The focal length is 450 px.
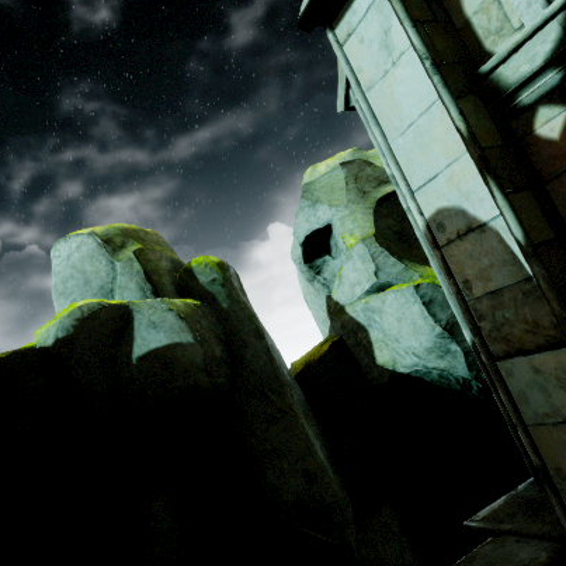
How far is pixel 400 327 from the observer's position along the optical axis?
7434 millimetres

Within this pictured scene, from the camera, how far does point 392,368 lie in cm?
743

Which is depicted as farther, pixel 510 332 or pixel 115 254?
pixel 115 254

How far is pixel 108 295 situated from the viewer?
725 centimetres

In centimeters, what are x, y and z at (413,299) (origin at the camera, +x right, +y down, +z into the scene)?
(194, 27, 720)

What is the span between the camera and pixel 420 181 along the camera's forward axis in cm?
436

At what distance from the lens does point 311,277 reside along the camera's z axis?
9.97 meters

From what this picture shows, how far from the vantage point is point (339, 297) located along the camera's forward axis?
8359mm

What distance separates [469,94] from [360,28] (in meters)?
1.29

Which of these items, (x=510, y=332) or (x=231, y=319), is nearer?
(x=510, y=332)

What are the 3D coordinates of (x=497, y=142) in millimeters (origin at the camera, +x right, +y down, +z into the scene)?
(1709, -1130, 3976)

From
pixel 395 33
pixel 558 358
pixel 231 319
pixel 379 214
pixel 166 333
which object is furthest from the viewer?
pixel 379 214

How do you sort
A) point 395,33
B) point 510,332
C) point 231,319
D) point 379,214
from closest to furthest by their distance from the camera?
point 510,332 < point 395,33 < point 231,319 < point 379,214

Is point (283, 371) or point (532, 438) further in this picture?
point (283, 371)

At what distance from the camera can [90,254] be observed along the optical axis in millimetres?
7467

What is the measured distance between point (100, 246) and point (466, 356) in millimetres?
6069

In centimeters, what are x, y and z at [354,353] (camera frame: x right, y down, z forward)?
(122, 126, 818)

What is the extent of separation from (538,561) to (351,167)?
23.2 feet

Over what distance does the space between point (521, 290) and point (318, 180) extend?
6.16 m

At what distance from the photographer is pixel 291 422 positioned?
649 cm

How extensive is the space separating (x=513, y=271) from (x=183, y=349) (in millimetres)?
3968

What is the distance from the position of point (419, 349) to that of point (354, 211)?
2862 millimetres

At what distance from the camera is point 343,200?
8923 mm
